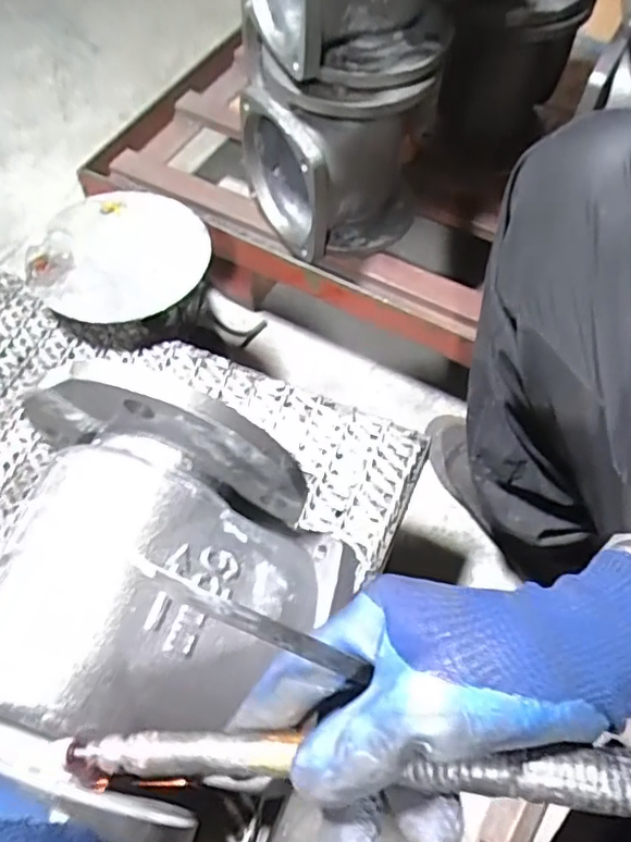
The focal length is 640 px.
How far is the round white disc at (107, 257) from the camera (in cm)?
60.2
